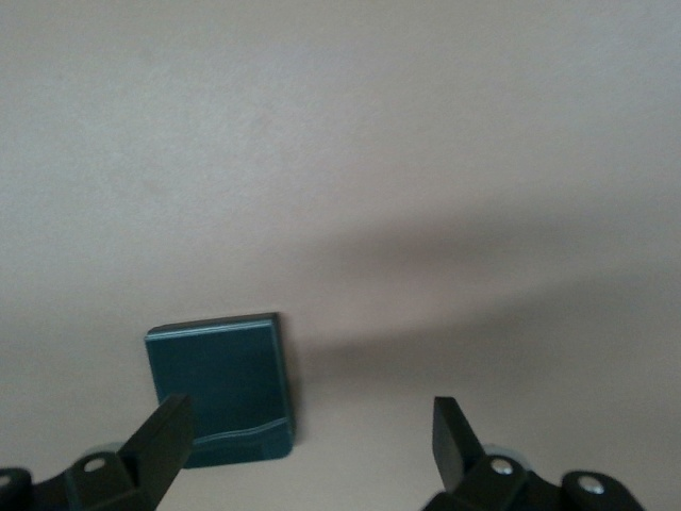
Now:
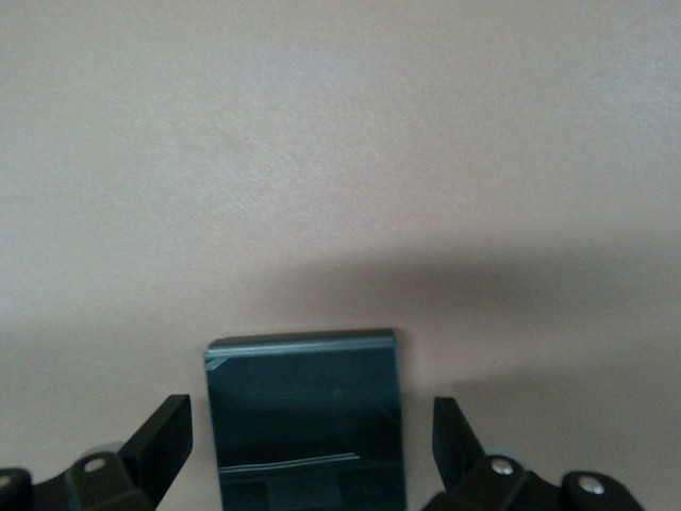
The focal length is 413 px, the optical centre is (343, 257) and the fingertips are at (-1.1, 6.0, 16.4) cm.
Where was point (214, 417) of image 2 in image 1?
[158, 391]
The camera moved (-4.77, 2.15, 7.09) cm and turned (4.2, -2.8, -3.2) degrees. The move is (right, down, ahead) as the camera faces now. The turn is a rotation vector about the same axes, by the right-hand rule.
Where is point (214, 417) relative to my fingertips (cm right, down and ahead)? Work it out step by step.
Match in image 1: (158, 391)
Lens distortion: small
Without the rotation = (158, 391) rotated by (-4.2, 2.8, 3.2) degrees = (169, 412)
Parallax in x = 169 − 214 = -45 px
Pixels from centre = 169 − 343 = -174 px
Depth = (focal length × move right − pixels from centre × move ahead) ÷ parallax = (413 × (-4.77) − (-174) × 7.09) ÷ (-45) = (-1970.01 − (-1233.66)) ÷ (-45) = -736.35 ÷ (-45) = 16.4 cm
Right of the camera = (x − centre x) × depth ÷ focal length = (214 − 343) × 16.4 ÷ 413 = -5.1 cm
Down from the camera = (y − centre y) × depth ÷ focal length = (417 − 257) × 16.4 ÷ 413 = 6.4 cm
Offset = (right, down, depth) − fingertips = (-5.1, 6.4, 16.4) − (-1.1, 6.0, 16.4) = (-4.0, 0.4, 0.0) cm
Between the fingers? maybe
